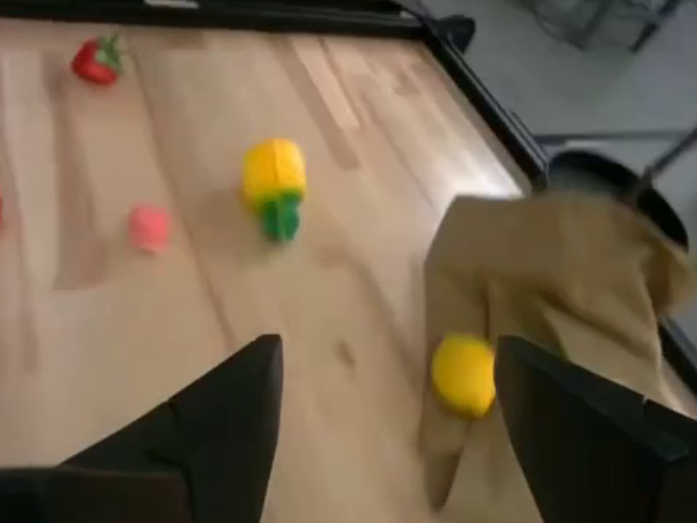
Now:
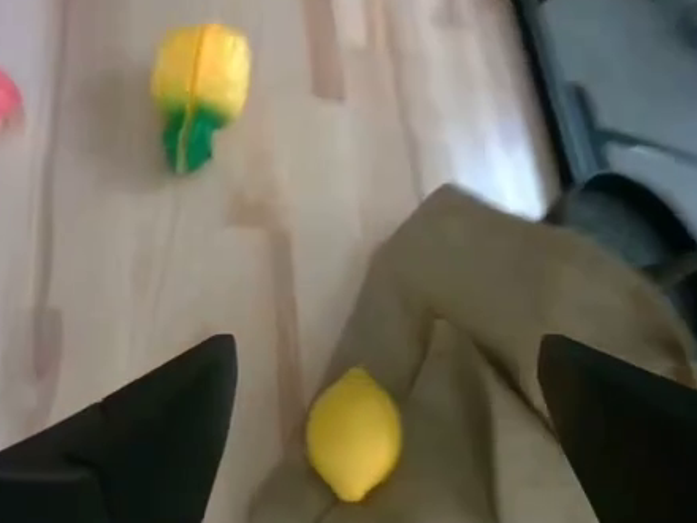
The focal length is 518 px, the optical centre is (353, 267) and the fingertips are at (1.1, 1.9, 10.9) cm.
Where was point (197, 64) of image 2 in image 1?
[275, 166]
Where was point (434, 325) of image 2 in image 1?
[488, 284]
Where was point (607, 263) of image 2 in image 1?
[585, 204]
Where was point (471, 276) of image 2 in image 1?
[501, 245]
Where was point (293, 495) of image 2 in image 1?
[442, 426]
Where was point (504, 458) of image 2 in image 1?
[571, 352]
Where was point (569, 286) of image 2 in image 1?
[568, 226]
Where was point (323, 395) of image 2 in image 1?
[435, 354]
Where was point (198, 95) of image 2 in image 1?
[281, 186]
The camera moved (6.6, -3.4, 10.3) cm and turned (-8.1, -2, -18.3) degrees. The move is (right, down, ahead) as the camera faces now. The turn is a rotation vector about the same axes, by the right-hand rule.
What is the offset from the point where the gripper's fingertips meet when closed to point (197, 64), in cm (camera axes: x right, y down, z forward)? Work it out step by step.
Same point in image 1: (275, 166)
Lens distortion: small
Corrected for the turn = (275, 166) rotated by (8.1, 2, 18.3) degrees = (339, 71)
Shift in x = 339 - 197 = 142 px
Pixels from centre = 339 - 353 = -14 px
Depth = (focal length * move right - pixels from centre * move ahead) / shift = (518 * 6.6 - (-14) * 10.3) / 142 = (3418.8 - (-144.2)) / 142 = 3563 / 142 = 25.1 cm
Right of the camera = (x - centre x) * depth / focal length = (197 - 353) * 25.1 / 518 = -7.6 cm
Down from the camera = (y - centre y) * depth / focal length = (64 - 267) * 25.1 / 518 = -9.8 cm
From the fingertips = (right, down, depth) - fingertips = (-7.6, -9.8, 25.1) - (1.1, 1.9, 10.9) = (-8.7, -11.7, 14.2) cm
Between the fingers? no
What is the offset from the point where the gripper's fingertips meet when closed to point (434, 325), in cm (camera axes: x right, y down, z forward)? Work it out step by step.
Same point in image 1: (488, 284)
Lens distortion: small
Corrected for the turn = (488, 284) rotated by (8.1, 2, 18.3) degrees = (506, 257)
Shift in x = 506 - 434 = 72 px
Pixels from centre = 506 - 353 = 153 px
Depth = (focal length * move right - pixels from centre * move ahead) / shift = (518 * 6.6 - 153 * 10.3) / 72 = (3418.8 - 1575.9) / 72 = 1842.9 / 72 = 25.6 cm
Right of the camera = (x - centre x) * depth / focal length = (434 - 353) * 25.6 / 518 = 4.0 cm
Down from the camera = (y - centre y) * depth / focal length = (325 - 267) * 25.6 / 518 = 2.9 cm
From the fingertips = (right, down, depth) - fingertips = (4.0, 2.9, 25.6) - (1.1, 1.9, 10.9) = (2.9, 1.0, 14.7) cm
Between the fingers? no
